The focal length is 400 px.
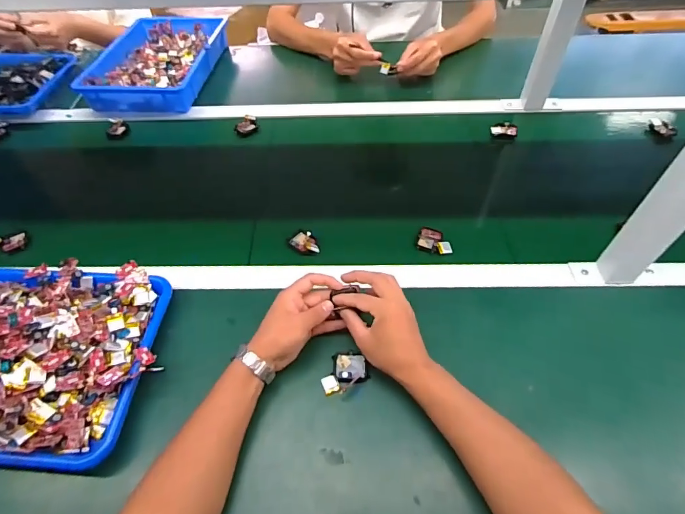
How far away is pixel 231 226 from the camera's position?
1.26 metres

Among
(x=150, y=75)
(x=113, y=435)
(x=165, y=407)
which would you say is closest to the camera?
(x=113, y=435)

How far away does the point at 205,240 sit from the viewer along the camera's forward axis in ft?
4.03

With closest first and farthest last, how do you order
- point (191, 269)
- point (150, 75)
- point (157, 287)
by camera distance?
point (157, 287) → point (191, 269) → point (150, 75)

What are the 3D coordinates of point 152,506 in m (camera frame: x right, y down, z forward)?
(-0.178, 0.233, 0.378)

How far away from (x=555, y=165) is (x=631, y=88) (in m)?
0.27

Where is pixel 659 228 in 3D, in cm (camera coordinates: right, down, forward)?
(38.7, -3.5, 49.4)

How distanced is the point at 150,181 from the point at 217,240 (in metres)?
0.26

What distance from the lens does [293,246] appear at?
0.63 metres

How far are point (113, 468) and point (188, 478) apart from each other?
0.12 metres

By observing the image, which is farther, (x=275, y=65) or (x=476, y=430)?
(x=275, y=65)

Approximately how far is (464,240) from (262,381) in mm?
354

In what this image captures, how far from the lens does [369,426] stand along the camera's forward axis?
1.533ft

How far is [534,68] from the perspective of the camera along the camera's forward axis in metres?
0.78

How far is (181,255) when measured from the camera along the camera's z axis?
3.855 ft

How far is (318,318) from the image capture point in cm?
49.8

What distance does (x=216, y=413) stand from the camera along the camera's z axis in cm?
43.4

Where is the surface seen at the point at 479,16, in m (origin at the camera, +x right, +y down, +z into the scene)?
(0.333, -0.587, 0.987)

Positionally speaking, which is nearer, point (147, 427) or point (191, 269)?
point (147, 427)

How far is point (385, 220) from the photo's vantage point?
65.6cm

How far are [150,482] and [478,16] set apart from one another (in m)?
1.13

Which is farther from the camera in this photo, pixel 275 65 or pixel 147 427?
pixel 275 65

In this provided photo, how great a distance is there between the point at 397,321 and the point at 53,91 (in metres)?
0.91
